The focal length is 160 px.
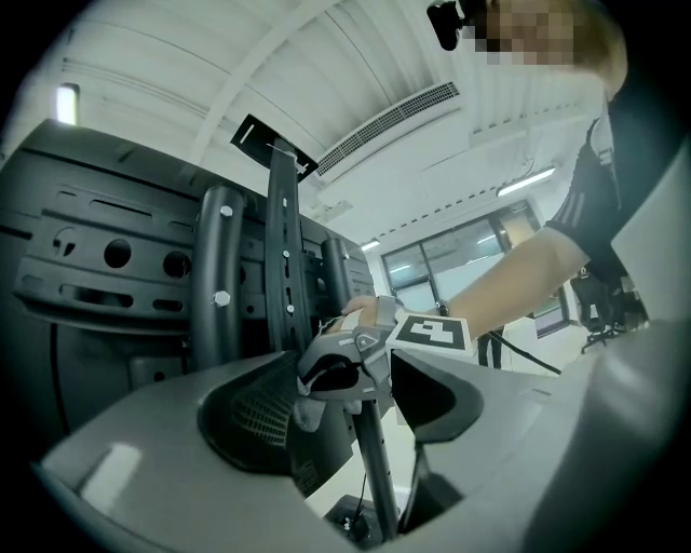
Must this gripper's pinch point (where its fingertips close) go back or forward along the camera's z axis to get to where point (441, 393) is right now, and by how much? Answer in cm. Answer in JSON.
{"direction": "back", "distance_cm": 6.2}

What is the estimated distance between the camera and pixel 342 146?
46.68 inches

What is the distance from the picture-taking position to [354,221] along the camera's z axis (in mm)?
2881

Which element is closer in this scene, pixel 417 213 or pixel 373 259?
pixel 417 213

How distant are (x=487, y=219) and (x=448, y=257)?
1256mm

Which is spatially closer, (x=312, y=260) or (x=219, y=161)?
(x=312, y=260)

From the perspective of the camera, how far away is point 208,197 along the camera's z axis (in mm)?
142

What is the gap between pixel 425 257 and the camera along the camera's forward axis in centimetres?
350.4

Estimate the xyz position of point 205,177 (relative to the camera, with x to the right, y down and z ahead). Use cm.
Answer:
(-31.2, -21.2, 27.0)

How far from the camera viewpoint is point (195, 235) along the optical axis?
0.13 meters

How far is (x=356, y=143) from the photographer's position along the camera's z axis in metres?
1.15

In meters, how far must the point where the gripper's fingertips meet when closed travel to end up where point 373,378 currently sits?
0.08

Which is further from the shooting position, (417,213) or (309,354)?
(417,213)

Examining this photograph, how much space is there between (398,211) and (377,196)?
3.823ft

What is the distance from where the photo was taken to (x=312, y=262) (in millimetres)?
316

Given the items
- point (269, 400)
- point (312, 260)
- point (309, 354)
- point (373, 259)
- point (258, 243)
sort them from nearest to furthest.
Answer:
point (269, 400), point (309, 354), point (258, 243), point (312, 260), point (373, 259)

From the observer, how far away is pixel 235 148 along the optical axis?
1133mm

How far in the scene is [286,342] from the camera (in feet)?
0.68

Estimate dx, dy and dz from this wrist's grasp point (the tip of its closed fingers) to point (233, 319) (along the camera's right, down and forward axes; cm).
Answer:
(-10.7, -1.1, 1.7)

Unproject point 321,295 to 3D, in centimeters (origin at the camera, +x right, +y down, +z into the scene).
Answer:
(-4.4, 4.4, 30.5)

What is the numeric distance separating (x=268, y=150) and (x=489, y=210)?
4.12 metres

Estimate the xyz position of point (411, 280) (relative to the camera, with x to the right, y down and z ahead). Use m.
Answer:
(1.545, 0.190, 3.581)

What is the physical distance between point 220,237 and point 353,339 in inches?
6.61

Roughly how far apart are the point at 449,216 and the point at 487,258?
47.24 inches

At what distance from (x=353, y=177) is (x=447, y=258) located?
2863 millimetres

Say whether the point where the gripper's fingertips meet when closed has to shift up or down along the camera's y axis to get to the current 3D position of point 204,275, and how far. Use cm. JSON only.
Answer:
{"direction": "up", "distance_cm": 5.0}

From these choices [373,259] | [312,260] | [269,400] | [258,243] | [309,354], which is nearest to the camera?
[269,400]
